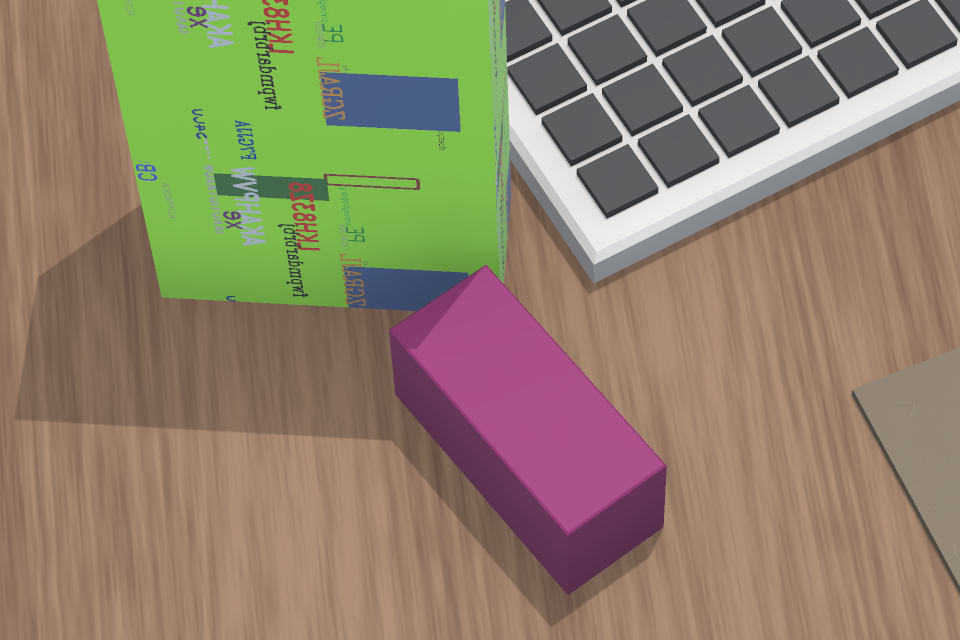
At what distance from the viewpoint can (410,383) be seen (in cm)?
85.1

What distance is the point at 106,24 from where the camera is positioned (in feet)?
2.541

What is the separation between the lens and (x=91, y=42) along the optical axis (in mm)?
929

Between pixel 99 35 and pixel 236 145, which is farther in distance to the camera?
pixel 99 35

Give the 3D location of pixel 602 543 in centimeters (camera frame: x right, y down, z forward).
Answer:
(3.1, 5.6, 82.9)

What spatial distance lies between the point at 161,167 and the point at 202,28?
0.212ft

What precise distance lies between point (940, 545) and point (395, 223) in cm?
16.2

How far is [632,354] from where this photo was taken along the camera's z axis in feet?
2.871

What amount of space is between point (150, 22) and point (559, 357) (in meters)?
0.140

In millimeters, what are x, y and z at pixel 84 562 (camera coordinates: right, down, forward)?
(-102, 62, 849)

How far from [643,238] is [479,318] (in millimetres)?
62

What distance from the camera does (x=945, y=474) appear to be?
852 mm

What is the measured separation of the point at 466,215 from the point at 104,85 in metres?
0.137

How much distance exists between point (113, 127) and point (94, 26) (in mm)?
35

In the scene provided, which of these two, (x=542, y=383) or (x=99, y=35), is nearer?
(x=542, y=383)

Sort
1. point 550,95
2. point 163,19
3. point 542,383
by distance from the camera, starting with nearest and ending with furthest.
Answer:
point 163,19
point 542,383
point 550,95

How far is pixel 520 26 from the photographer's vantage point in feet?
2.977

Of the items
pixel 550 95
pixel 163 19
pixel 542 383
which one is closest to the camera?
pixel 163 19

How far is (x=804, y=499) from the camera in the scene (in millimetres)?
853

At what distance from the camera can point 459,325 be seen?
839mm

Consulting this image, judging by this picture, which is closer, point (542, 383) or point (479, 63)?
point (479, 63)

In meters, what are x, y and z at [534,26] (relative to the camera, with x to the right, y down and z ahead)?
(0.015, -0.081, 0.907)

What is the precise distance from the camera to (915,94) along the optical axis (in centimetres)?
89.7
